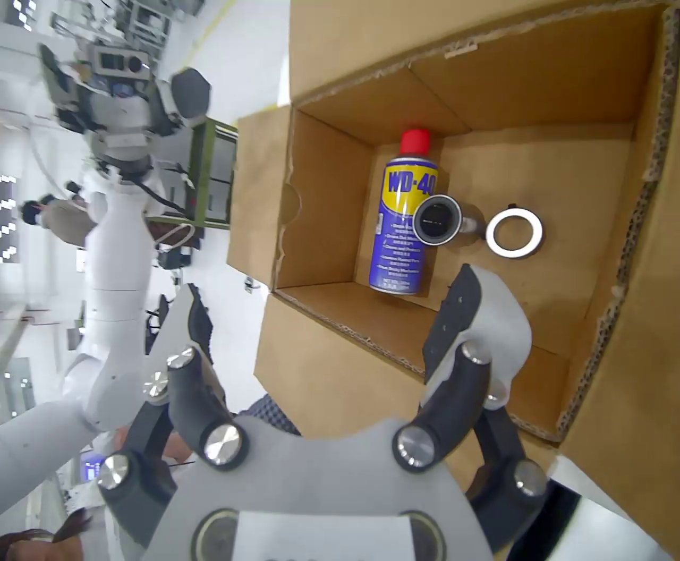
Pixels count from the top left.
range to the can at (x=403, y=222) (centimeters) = 29
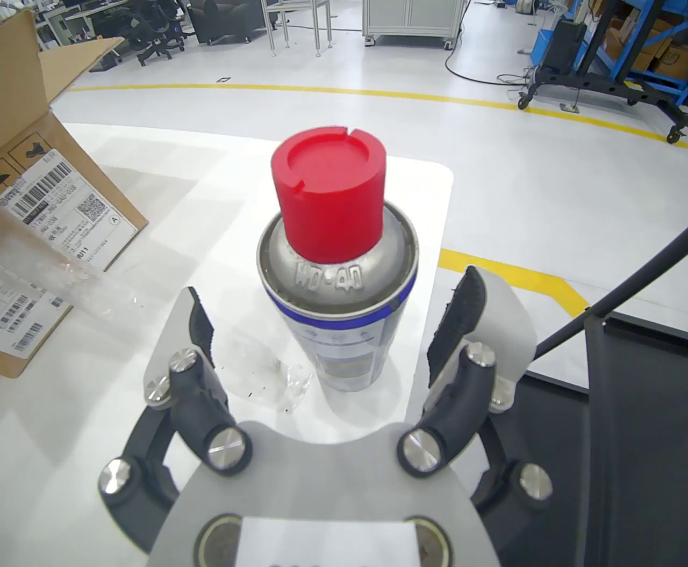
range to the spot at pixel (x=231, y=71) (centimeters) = 258
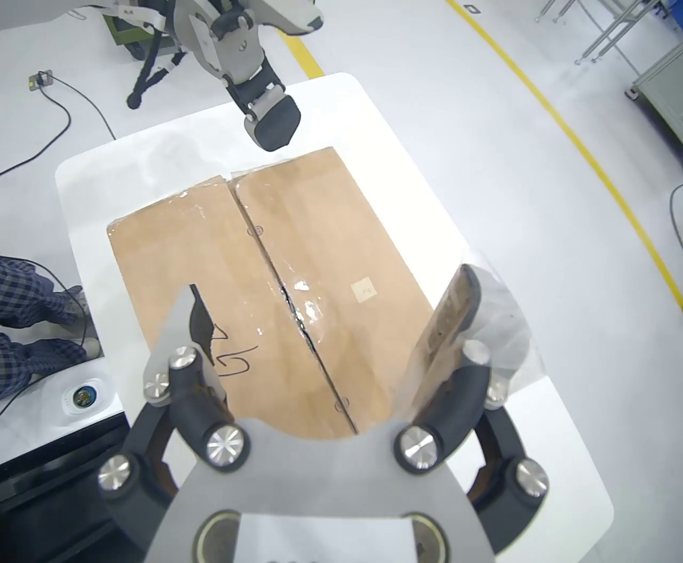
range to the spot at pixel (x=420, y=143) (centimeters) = 133
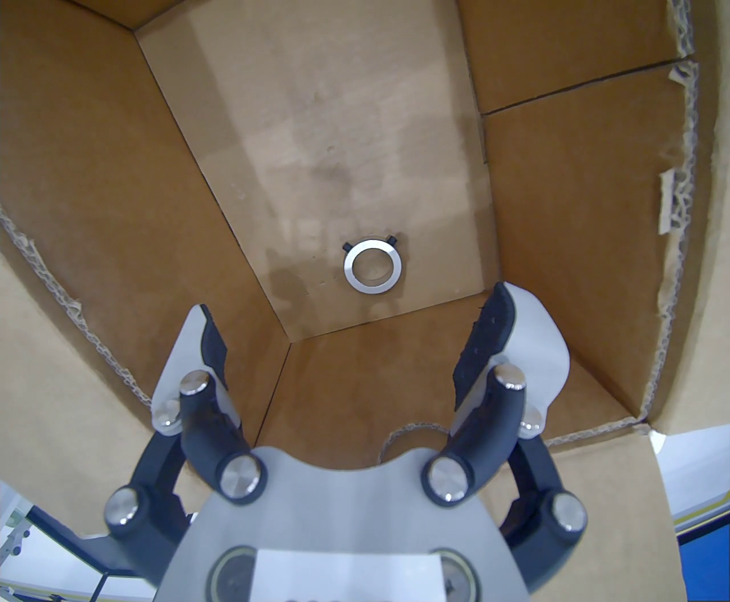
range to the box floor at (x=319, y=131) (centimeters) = 20
